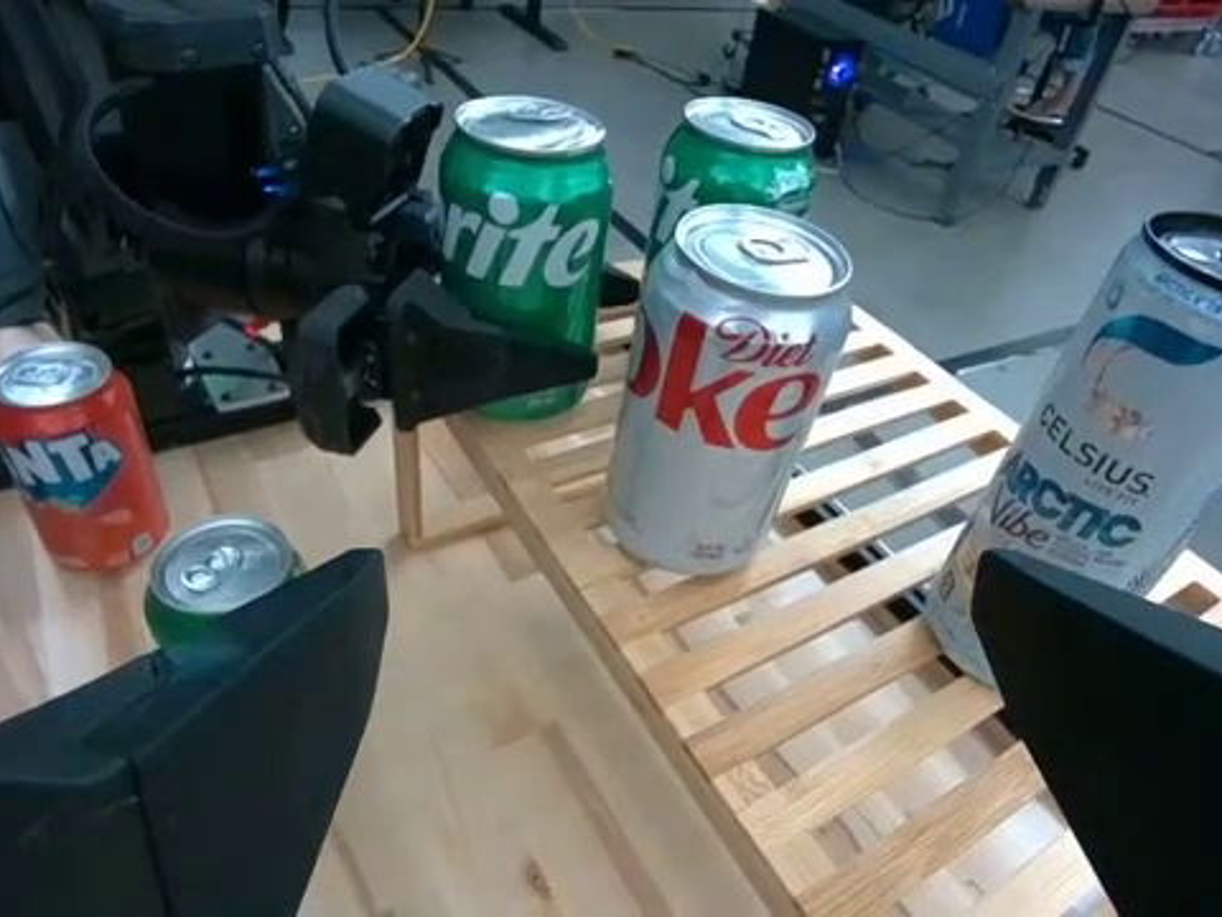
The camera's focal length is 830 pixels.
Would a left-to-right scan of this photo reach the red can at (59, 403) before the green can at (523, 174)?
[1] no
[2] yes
2
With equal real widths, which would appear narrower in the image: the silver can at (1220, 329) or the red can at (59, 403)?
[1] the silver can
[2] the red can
2
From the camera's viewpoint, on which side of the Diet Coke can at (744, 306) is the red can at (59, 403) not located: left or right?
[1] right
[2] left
1
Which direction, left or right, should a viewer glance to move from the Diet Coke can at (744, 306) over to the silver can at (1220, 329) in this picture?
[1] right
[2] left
1
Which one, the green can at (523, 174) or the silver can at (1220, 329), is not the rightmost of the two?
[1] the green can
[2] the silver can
1
